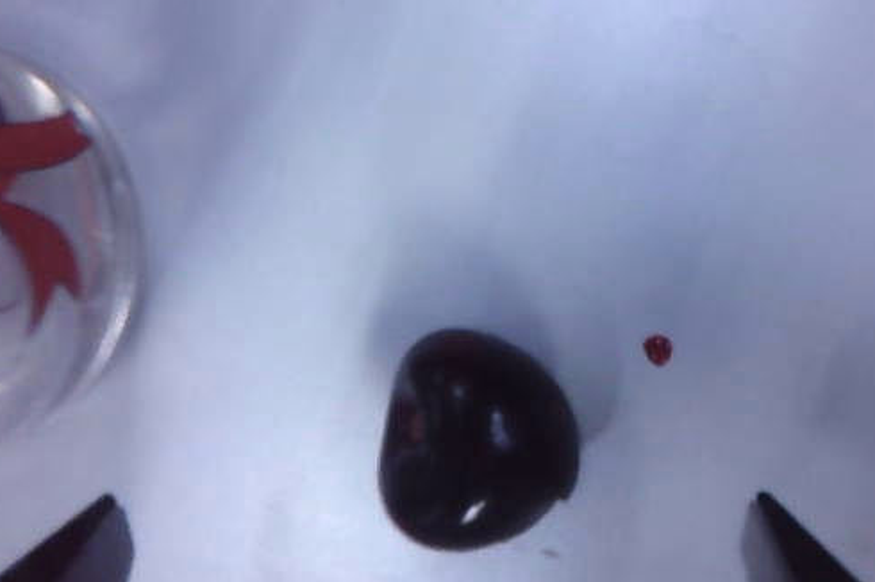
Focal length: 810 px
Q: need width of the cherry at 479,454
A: Best guess: 2.8 cm.
